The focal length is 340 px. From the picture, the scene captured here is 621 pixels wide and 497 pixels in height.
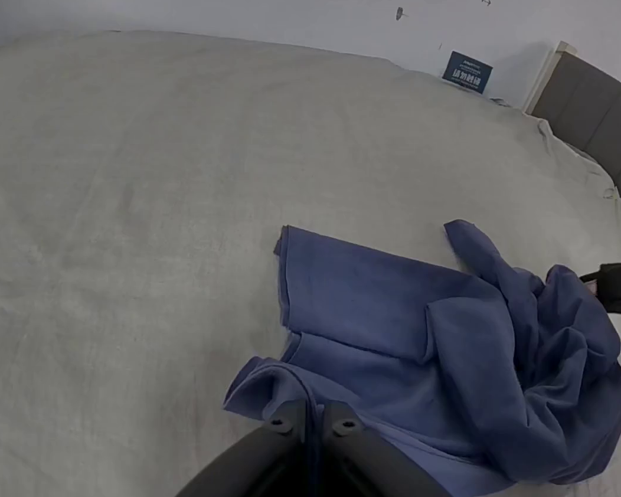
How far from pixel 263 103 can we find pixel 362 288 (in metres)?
0.355

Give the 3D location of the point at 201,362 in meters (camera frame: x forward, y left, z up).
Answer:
(0.209, 0.074, -0.076)

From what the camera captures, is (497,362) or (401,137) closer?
(497,362)

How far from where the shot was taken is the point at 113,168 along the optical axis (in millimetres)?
316

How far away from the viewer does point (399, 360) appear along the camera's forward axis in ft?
0.768

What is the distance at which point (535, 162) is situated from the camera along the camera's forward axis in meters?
0.618

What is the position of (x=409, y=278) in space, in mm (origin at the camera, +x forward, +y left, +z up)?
(294, -90, -27)

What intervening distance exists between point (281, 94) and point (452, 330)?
46.5 cm

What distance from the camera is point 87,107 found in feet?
1.288

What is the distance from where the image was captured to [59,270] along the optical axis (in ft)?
0.734

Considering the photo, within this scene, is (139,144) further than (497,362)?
Yes

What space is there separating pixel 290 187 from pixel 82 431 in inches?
11.55

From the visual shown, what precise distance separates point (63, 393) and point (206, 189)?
22.6 centimetres

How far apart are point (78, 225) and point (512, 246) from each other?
19.31 inches

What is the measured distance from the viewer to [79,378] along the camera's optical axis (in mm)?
177

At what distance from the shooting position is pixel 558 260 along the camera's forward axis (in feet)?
1.288

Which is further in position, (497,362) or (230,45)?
(230,45)

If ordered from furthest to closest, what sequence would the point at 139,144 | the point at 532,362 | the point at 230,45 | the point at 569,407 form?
1. the point at 230,45
2. the point at 139,144
3. the point at 532,362
4. the point at 569,407

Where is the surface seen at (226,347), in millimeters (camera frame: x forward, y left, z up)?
(221, 59, -68)

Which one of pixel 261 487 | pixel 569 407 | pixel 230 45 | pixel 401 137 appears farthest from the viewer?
pixel 230 45

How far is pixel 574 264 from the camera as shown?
15.55 inches

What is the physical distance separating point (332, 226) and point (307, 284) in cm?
8.2

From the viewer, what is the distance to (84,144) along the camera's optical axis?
13.10 inches
